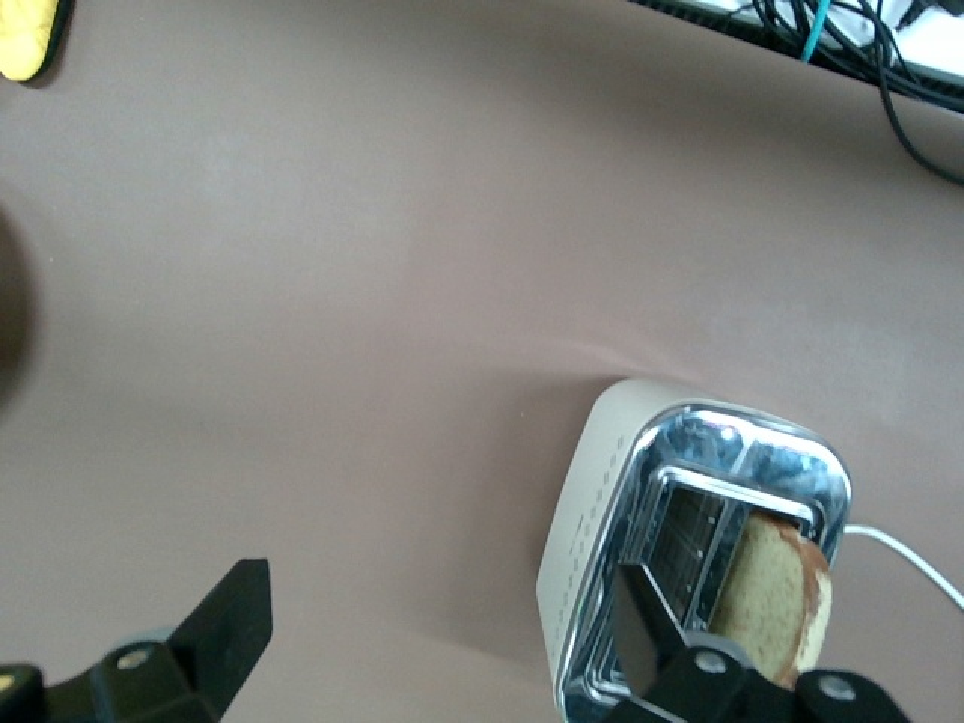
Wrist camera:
lateral delta fingertips to the bread at (771, 595)
18.9 cm right.

How far forward, along the gripper's axis, is the bread at (771, 595) from the tips of the jaws?
~18.0 cm.

how far away is the toaster at (604, 527) from the camera in this shot
~37.9 cm.

If I wanted my jaws lined up with the toaster at (604, 527), how far would I slide sideways?
9.0 cm right.

